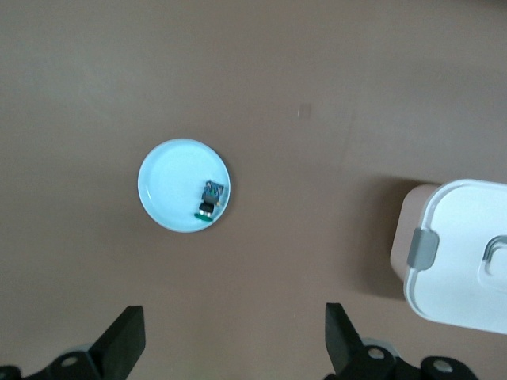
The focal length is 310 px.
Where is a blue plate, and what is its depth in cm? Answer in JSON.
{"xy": [167, 178], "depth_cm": 62.2}
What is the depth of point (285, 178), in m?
0.619
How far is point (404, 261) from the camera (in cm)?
51.1
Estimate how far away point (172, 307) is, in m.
0.669
